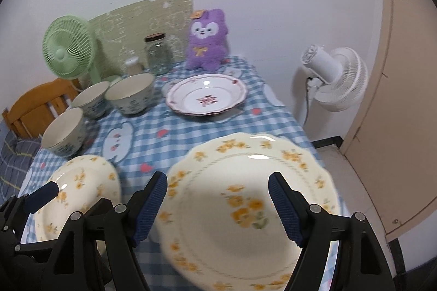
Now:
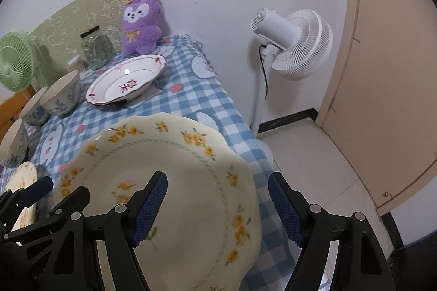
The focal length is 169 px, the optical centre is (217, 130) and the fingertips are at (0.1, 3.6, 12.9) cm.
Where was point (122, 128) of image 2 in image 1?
[231, 141]
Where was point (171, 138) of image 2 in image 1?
[273, 154]
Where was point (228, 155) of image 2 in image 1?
[318, 169]
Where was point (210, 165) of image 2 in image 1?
[303, 175]
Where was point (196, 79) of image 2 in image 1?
[270, 106]
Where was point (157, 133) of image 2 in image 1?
[261, 149]
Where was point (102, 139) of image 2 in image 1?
[211, 148]
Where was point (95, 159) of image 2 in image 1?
[202, 165]
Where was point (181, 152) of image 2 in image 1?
[279, 165]
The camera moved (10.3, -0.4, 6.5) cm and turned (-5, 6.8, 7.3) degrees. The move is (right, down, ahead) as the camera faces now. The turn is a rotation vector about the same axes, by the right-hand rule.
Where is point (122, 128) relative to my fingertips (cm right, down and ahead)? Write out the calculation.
Match in image 1: (231, 141)
Lens distortion: too large to triangulate
Depth by eye ≈ 17.7 cm
Right of the camera ≈ -11.2 cm
Down from the camera ≈ -0.3 cm
From the fingertips = (right, down, depth) - fingertips = (-11.2, -0.3, 17.7) - (0.1, 3.6, 12.9) = (-11.3, -3.9, 4.8) cm
Between the fingers? no
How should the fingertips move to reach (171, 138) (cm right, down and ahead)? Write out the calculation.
Match in image 1: (273, 154)
Lens distortion: small
With the camera's turn undone = (273, 154) rotated by (5, -6.8, -7.3) degrees = (253, 133)
Parallax in x = 253 - 171 = 82 px
Pixels from centre = 253 - 217 = 36 px
Depth = (focal length · move right - pixels from centre · move ahead) / parallax = (169 · 10.3 - 36 · 6.5) / 82 = (1740.7 - 234) / 82 = 1506.7 / 82 = 18.4 cm
Right of the camera = (x - centre x) · depth / focal length = (171 - 217) · 18.4 / 169 = -5.0 cm
Down from the camera = (y - centre y) · depth / focal length = (138 - 130) · 18.4 / 169 = 0.9 cm
From the fingertips = (right, down, depth) - fingertips = (-5.0, 0.9, 18.4) - (0.1, 3.6, 12.9) = (-5.1, -2.7, 5.5) cm
Between the fingers? no
